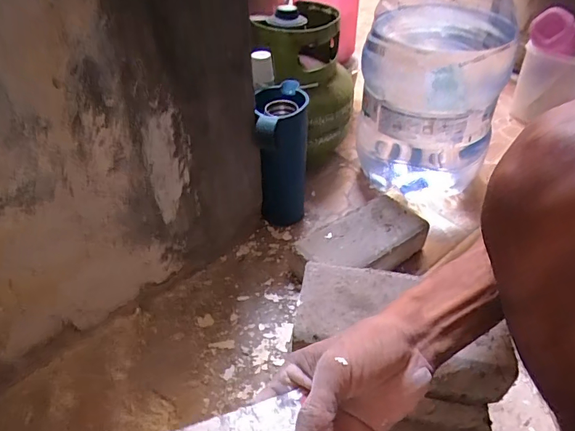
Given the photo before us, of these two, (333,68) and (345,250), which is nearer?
(345,250)

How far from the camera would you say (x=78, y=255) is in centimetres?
55.6

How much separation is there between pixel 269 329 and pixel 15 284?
1.077 ft

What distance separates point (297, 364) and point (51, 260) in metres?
0.37

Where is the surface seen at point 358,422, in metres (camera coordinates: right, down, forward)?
(0.048, 0.141, 0.300)

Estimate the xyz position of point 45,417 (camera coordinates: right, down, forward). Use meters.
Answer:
(-0.298, 0.250, 0.544)

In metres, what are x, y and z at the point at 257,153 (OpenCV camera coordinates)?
(-0.046, -0.096, 0.679)

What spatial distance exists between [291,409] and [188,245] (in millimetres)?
431

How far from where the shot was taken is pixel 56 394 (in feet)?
1.86

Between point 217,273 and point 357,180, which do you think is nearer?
point 217,273

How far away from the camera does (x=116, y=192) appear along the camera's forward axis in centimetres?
54.6

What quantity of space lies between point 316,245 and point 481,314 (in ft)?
1.15

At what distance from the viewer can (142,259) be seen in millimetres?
636

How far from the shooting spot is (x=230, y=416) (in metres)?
0.28

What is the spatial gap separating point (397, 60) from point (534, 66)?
0.48 m

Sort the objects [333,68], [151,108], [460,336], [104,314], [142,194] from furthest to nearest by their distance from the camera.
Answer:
[333,68] → [104,314] → [142,194] → [151,108] → [460,336]

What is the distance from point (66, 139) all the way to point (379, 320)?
37.5cm

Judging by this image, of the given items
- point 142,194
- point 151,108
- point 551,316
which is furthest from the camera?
point 142,194

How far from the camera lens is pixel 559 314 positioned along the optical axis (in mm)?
247

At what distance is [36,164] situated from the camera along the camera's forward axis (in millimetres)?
462

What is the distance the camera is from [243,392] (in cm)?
56.6

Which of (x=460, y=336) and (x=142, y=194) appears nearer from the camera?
(x=460, y=336)

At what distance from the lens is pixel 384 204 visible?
742 millimetres
